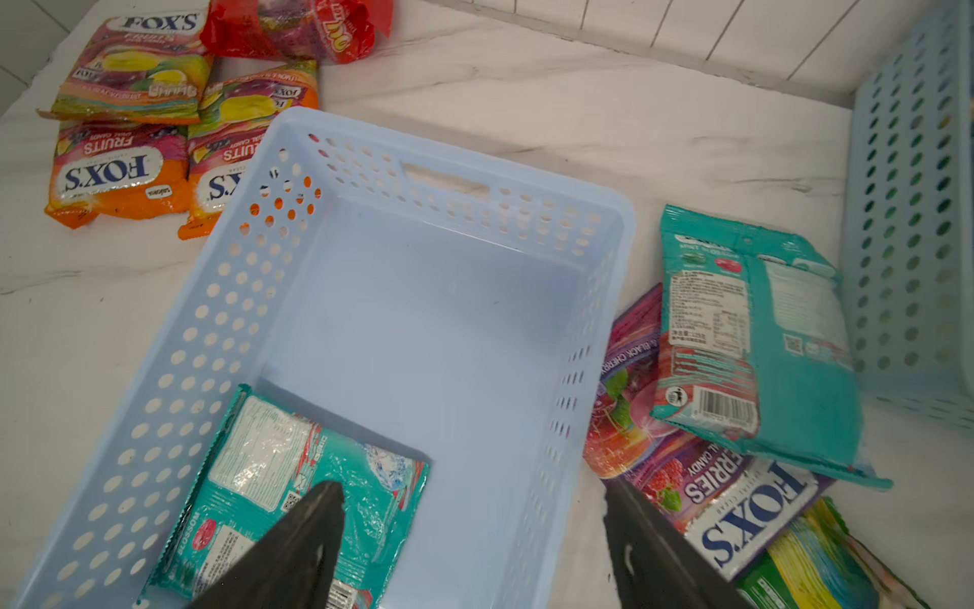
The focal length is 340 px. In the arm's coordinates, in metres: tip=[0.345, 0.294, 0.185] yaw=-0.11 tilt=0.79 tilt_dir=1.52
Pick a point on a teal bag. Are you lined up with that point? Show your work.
Teal bag: at (760, 343)
Spot straight below the gripper: (487, 456)
Gap right in the picture ≈ 0.182 m
Gap up in the picture ≈ 0.069 m
Picture right, in the arm's axes = (cos(yaw), sin(yaw)) = (cos(-0.11), sin(-0.11)) = (0.994, -0.110)
Picture up, in the arm's axes = (-sin(yaw), cos(yaw)) = (0.110, 0.994)
Move = gap right × picture right + gap up × picture up = 0.182 × (0.994, -0.110) + 0.069 × (0.110, 0.994) = (0.188, 0.049) m
Goal = tip + move = (0.345, 0.294) + (0.188, 0.049) = (0.533, 0.343) m
Distance to move = √(0.188² + 0.049²) = 0.194 m
Lined up (within 0.02 m)? 0.194 ≥ 0.02, so no
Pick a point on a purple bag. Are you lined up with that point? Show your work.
Purple bag: at (727, 496)
Spot straight below the gripper: (487, 456)
Gap right in the picture ≈ 0.152 m
Gap up in the picture ≈ -0.018 m
Picture right, in the arm's axes = (cos(yaw), sin(yaw)) = (cos(-0.11), sin(-0.11)) = (0.994, -0.110)
Picture up, in the arm's axes = (-sin(yaw), cos(yaw)) = (0.110, 0.994)
Move = gap right × picture right + gap up × picture up = 0.152 × (0.994, -0.110) + (-0.018) × (0.110, 0.994) = (0.149, -0.035) m
Goal = tip + move = (0.345, 0.294) + (0.149, -0.035) = (0.494, 0.259) m
Distance to move = √(0.149² + (-0.035)²) = 0.153 m
Lined up (within 0.02 m)? 0.153 ≥ 0.02, so no
